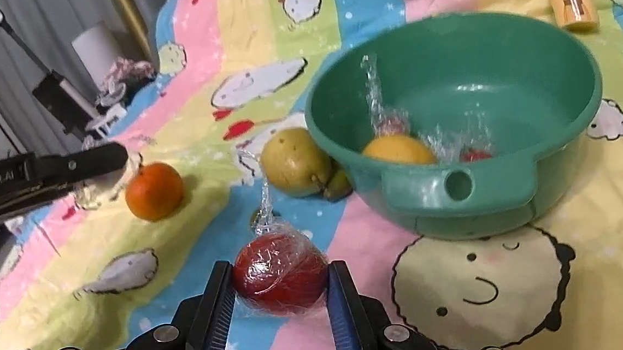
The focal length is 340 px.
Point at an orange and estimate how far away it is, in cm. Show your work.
Pixel: (156, 193)
Endpoints: (139, 218), (172, 166)
Apparent size = √((172 − 139)² + (218 − 166)²) = 62 px
Physical size ≈ 6.4 cm
Depth = focal length × physical size ÷ apparent size = 340 × 6.4 ÷ 62 = 35.1 cm
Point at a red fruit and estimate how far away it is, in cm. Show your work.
Pixel: (280, 272)
Endpoints: (233, 275), (327, 270)
Apparent size = √((327 − 233)² + (275 − 270)²) = 94 px
Physical size ≈ 3.3 cm
Depth = focal length × physical size ÷ apparent size = 340 × 3.3 ÷ 94 = 11.9 cm
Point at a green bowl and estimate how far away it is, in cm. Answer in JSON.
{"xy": [514, 75], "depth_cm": 22.7}
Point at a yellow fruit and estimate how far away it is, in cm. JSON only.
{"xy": [392, 148], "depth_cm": 19.7}
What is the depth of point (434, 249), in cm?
18.3
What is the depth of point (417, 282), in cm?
17.3
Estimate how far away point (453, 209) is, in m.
0.124
